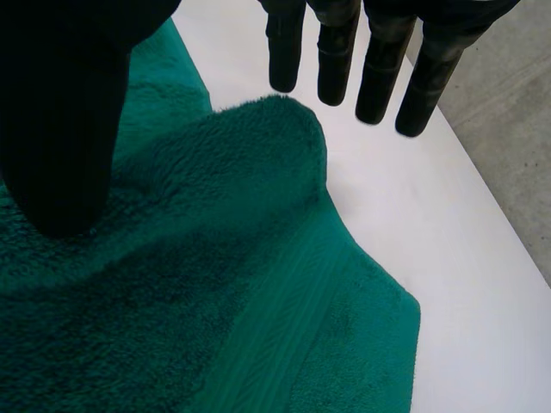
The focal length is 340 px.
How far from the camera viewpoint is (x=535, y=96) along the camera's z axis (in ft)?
1.524

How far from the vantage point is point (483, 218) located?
0.446 m

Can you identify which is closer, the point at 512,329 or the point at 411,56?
the point at 512,329

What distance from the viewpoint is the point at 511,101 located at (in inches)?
19.13

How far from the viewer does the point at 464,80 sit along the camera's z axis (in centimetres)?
53.0

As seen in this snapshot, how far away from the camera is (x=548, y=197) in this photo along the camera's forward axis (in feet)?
1.506

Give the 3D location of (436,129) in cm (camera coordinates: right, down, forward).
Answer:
(24.2, -11.0, 50.0)

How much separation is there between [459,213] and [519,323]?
5.33 inches

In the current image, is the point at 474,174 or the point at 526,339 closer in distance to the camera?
the point at 526,339

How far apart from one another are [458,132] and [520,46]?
0.449ft

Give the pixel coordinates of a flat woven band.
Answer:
[275,317]

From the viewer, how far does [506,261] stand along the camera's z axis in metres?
0.422

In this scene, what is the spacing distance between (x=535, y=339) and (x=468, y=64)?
0.398m

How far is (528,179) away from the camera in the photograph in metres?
0.475

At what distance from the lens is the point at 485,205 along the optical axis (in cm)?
46.8

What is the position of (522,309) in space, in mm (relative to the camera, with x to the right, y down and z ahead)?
(287, 122, 386)

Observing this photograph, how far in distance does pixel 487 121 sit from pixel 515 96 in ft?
0.151
